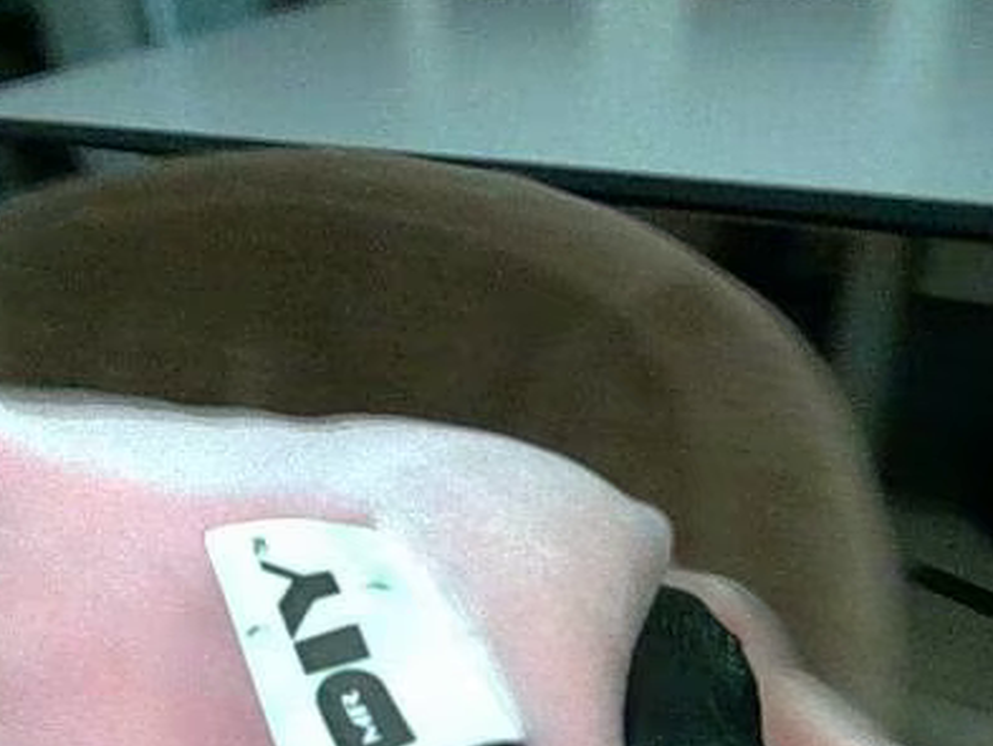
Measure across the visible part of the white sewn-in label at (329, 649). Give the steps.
Actual size ≈ 1.5 cm
Opposite edges: (252, 681), (451, 600)
Size in the image = √((451 - 252)² + (681 - 600)²) = 215 px
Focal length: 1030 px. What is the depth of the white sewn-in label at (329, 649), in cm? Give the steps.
Depth = focal length · actual size / size in the image = 1030 · 1.5 / 215 = 7.2 cm
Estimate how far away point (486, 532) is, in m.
0.082
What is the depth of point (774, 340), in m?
0.530
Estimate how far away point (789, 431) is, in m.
0.483
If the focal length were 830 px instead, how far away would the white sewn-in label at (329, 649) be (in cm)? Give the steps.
Depth = focal length · actual size / size in the image = 830 · 1.5 / 215 = 5.8 cm
